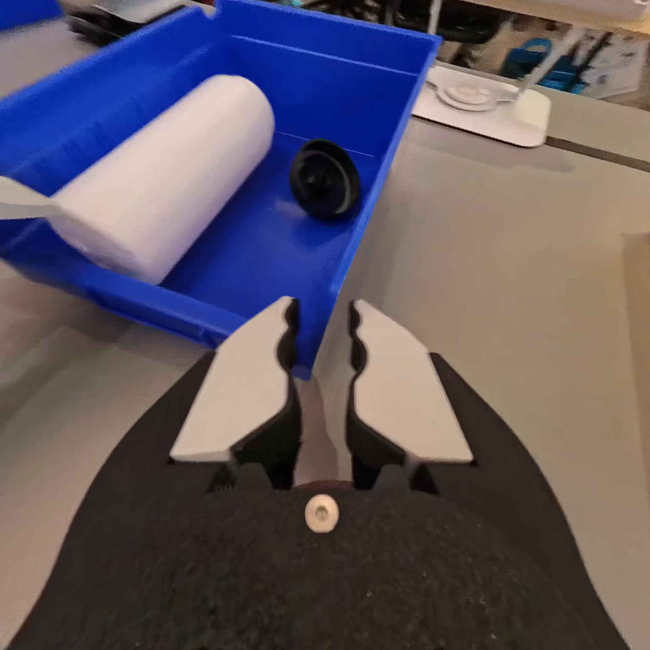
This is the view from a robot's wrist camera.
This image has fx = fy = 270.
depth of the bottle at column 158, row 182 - 18 centimetres
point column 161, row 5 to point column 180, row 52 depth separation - 21 centimetres
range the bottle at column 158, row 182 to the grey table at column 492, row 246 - 28 centimetres
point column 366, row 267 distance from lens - 24 centimetres
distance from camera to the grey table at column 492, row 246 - 26 centimetres
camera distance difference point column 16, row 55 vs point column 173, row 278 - 17 centimetres
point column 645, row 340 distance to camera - 22 centimetres
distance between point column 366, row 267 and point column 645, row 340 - 23 centimetres
